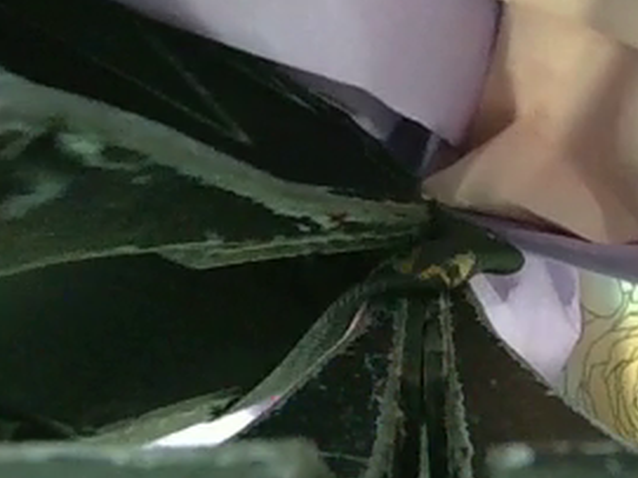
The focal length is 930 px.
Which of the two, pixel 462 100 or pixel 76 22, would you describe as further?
pixel 462 100

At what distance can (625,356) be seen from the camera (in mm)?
174

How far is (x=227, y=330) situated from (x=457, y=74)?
46 mm

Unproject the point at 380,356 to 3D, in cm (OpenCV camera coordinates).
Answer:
(0.7, 1.3, 10.2)

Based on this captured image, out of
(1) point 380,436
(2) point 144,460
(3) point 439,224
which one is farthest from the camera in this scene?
(3) point 439,224

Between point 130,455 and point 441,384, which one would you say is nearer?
point 130,455

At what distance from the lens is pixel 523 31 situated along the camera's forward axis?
4.31 inches

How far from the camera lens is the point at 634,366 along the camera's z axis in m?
0.173

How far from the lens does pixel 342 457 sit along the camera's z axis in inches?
2.99

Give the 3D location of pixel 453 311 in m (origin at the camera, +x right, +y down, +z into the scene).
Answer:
(0.017, 0.009, 0.118)

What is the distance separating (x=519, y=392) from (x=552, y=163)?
4.1 centimetres

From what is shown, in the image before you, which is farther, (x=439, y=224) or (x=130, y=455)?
(x=439, y=224)

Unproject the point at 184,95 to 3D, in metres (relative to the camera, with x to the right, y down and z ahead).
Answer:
(-0.014, -0.015, 0.099)

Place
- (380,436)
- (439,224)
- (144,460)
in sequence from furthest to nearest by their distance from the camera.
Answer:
1. (439,224)
2. (380,436)
3. (144,460)

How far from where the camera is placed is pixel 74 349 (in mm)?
114

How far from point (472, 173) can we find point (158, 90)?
0.164 feet

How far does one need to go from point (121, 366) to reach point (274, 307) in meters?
0.023

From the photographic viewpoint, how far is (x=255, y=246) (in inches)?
4.27

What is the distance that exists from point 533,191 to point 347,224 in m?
0.026

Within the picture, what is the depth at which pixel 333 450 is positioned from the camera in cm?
7.8

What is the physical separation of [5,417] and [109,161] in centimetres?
4.3

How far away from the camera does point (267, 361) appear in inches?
5.12

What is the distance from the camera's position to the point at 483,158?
12.7 centimetres
